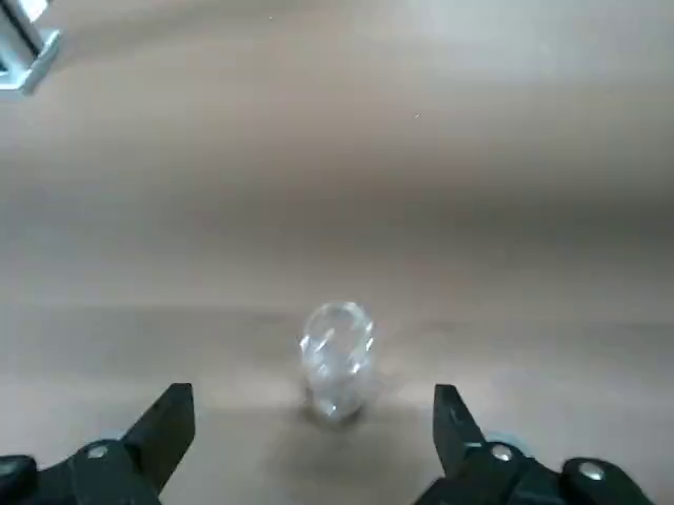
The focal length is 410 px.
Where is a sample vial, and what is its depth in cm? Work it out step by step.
Pixel: (337, 360)
Edges: (336, 302), (338, 421)
Apparent size = sqrt((338 - 336)^2 + (421 - 302)^2) = 119 px
True size: about 6.0 cm
Depth = focal length * true size / apparent size = 410 * 6.0 / 119 = 20.7 cm
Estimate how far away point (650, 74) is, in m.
0.326
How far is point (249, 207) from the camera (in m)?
0.257
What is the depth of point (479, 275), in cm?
22.9
